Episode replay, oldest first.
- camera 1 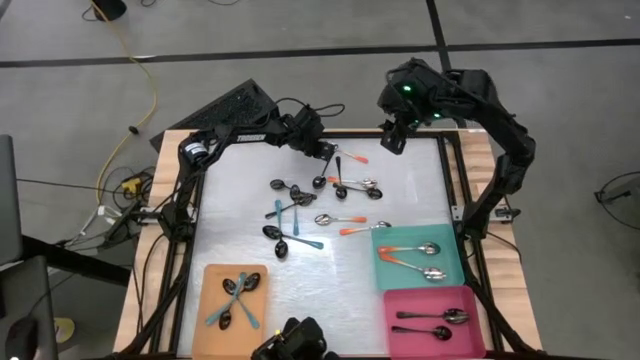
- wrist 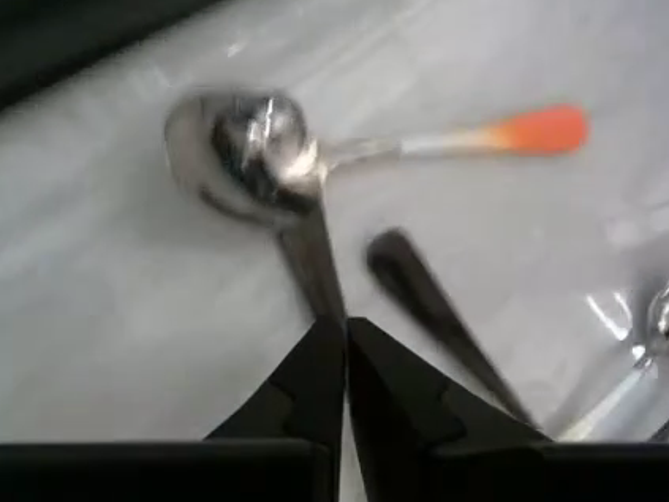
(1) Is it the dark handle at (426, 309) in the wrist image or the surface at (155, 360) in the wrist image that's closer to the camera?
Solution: The surface at (155, 360) in the wrist image
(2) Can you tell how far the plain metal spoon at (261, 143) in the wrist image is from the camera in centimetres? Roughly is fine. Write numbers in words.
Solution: Thirteen centimetres
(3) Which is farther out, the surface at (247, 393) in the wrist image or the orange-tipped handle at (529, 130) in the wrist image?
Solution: The orange-tipped handle at (529, 130) in the wrist image
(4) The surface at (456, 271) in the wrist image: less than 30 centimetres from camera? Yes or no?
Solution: Yes
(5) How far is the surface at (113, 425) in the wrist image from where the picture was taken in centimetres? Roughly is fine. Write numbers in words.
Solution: Eleven centimetres
